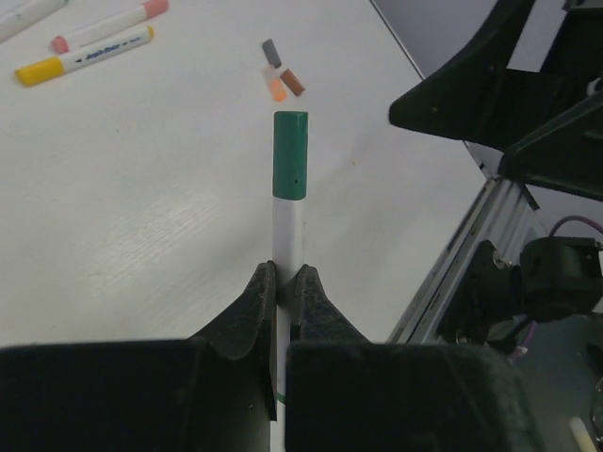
**Question:** the depth at the spot at (521, 23), in mm?
**Answer:** 226 mm

**Question:** what is distance of the spot at (209, 266) to the camera
Give it in mm.
**Answer:** 307 mm

**Question:** What depth does the camera see the spot at (544, 71) at, in mm?
**Answer:** 223 mm

**Question:** Depth-wise, which is further back, the spot at (187, 163) or the spot at (67, 198)?
**Answer:** the spot at (187, 163)

**Question:** The spot at (216, 264) closer than 200 mm to the lens?
**Answer:** no

